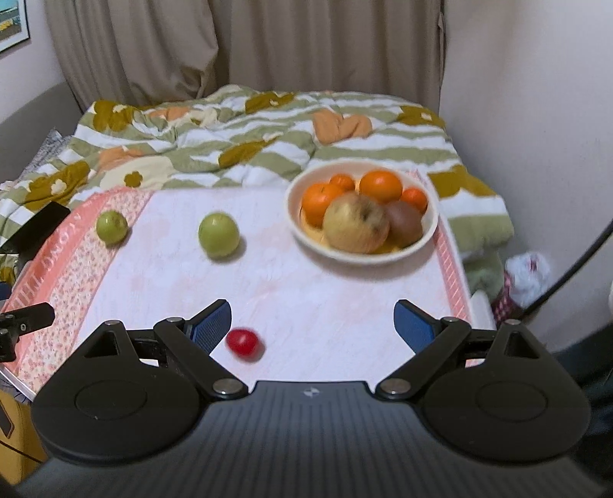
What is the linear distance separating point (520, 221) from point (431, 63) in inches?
34.70

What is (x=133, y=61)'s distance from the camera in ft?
3.546

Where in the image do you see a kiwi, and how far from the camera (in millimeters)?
(406,224), 322 millimeters

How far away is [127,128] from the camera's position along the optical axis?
3.113 ft

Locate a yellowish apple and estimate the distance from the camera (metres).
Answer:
(356, 228), 0.290 metres

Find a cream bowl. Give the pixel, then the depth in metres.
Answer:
(295,226), 0.342 metres

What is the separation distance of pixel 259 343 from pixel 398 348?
138 mm

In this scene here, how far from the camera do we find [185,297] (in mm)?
310

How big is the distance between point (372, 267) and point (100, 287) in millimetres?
367

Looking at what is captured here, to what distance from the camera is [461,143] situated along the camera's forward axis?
1.050 m

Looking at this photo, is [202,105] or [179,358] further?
[202,105]

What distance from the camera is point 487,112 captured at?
812 mm

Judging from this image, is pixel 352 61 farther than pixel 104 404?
Yes

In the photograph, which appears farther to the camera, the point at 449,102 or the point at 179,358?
the point at 449,102

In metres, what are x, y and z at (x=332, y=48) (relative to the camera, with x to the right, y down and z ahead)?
(0.109, -0.931, 1.184)

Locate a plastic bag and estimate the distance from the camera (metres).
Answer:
[529, 276], 0.595 metres

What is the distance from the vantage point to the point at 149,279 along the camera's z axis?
0.327m

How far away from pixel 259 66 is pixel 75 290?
1.375 metres

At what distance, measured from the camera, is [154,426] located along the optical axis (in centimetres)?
4.0

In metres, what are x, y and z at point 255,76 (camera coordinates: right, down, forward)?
(-0.286, -0.850, 1.320)

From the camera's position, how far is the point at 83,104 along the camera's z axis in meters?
1.213
